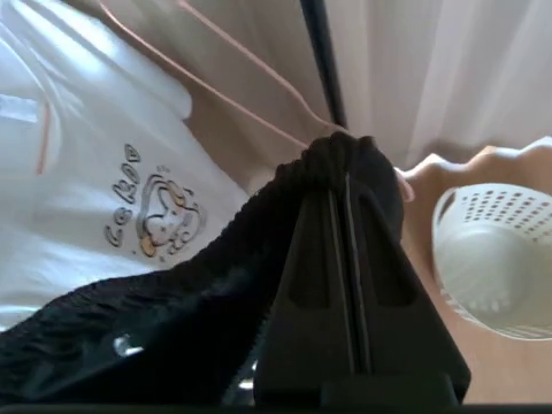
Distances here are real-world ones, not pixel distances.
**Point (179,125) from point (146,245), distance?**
about 22.4 centimetres

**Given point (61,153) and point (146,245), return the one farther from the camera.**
point (146,245)

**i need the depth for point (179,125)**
about 70.2 centimetres

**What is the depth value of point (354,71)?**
about 85.1 centimetres

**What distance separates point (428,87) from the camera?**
about 90.3 centimetres

